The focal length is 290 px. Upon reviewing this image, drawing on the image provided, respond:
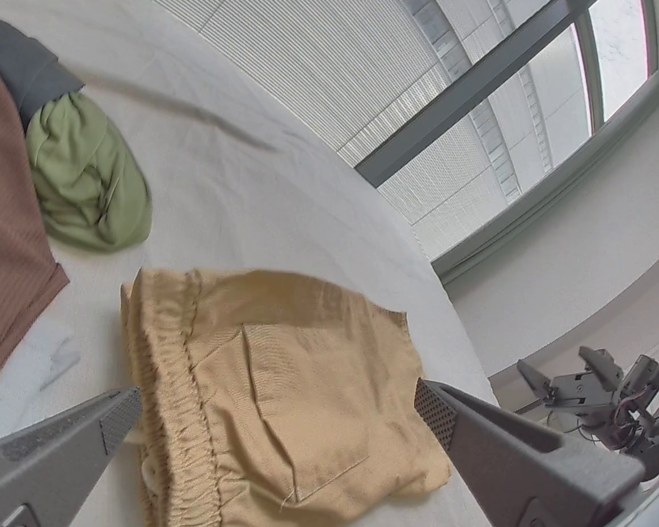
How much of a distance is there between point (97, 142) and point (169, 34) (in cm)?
60.8

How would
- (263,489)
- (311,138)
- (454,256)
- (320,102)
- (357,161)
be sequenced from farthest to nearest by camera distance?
(454,256) > (357,161) > (320,102) > (311,138) > (263,489)

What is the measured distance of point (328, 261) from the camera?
1.528ft

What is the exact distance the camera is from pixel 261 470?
5.43 inches

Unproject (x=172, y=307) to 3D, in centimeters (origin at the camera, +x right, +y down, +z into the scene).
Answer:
(-7.9, 2.4, 13.5)

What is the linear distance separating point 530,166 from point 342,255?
6.419 feet

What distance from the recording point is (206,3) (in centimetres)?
71.5

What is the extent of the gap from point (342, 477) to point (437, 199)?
1.820 metres

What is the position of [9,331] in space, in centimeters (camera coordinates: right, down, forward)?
(-14.4, 3.6, 8.4)

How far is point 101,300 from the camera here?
152mm

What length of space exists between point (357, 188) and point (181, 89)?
749mm

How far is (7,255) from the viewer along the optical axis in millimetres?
91

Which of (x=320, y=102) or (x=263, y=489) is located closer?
(x=263, y=489)

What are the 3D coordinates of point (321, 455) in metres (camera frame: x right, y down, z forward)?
(-0.001, 0.130, 0.180)

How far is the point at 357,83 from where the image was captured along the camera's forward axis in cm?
116.5

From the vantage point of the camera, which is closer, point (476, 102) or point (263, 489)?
point (263, 489)

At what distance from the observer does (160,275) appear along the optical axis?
5.12 inches

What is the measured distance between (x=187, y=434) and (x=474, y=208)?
7.079ft

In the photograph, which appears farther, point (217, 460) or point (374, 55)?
point (374, 55)

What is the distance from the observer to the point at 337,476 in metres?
0.182

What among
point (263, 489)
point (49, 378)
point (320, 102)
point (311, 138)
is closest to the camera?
point (49, 378)

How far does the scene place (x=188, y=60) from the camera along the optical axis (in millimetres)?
496

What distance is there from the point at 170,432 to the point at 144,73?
464 millimetres
